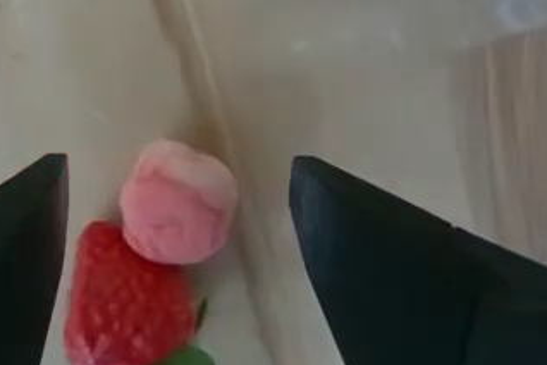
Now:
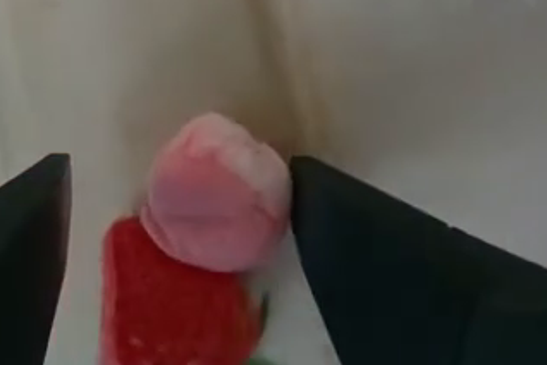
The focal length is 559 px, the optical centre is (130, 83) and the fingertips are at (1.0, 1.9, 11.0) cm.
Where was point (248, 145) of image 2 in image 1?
[200, 162]
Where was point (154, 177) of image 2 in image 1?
[127, 188]
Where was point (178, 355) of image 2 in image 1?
[132, 328]
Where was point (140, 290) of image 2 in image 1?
[104, 278]
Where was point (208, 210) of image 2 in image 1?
[172, 215]
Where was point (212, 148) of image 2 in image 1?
[172, 166]
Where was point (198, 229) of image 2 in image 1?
[163, 230]
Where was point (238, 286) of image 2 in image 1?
[180, 273]
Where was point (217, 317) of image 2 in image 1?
[163, 301]
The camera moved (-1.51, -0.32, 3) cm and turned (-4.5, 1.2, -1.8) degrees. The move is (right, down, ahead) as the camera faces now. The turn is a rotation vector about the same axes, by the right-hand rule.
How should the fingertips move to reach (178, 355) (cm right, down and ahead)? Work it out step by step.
Same point in image 1: (132, 328)
Lens distortion: small
Without the rotation = (132, 328) rotated by (4.5, -1.2, 1.8) degrees = (114, 277)
Disparity in y = 277 - 355 = -78 px
Pixels from centre = 277 - 83 = 194 px
Depth = (focal length · move down - pixels from centre · move ahead) / disparity = (559 · (-0.32) - 194 · 3) / (-78) = (-178.88 - 582) / (-78) = -760.88 / (-78) = 9.8 cm
Right of the camera = (x - centre x) · depth / focal length = (178 - 130) · 9.8 / 559 = 0.8 cm
Down from the camera = (y - centre y) · depth / focal length = (355 - 83) · 9.8 / 559 = 4.8 cm
Offset = (right, down, depth) - fingertips = (0.8, 4.8, 9.8) - (1.0, 1.9, 11.0) = (-0.2, 2.9, -1.2) cm
If I closed now, would that point be between the fingertips? no
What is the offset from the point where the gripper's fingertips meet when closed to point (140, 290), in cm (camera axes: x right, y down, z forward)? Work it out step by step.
Same point in image 1: (104, 278)
Lens distortion: small
Without the rotation = (104, 278) rotated by (4.5, -1.2, 1.8) degrees = (88, 229)
Disparity in y = 229 - 290 = -61 px
Pixels from centre = 229 - 83 = 146 px
Depth = (focal length · move down - pixels from centre · move ahead) / disparity = (559 · (-0.32) - 146 · 3) / (-61) = (-178.88 - 438) / (-61) = -616.88 / (-61) = 10.1 cm
Right of the camera = (x - centre x) · depth / focal length = (140 - 130) · 10.1 / 559 = 0.2 cm
Down from the camera = (y - centre y) · depth / focal length = (290 - 83) · 10.1 / 559 = 3.7 cm
Offset = (right, down, depth) - fingertips = (0.2, 3.7, 10.1) - (1.0, 1.9, 11.0) = (-0.8, 1.8, -0.9) cm
If I closed now, would that point be between the fingertips? maybe
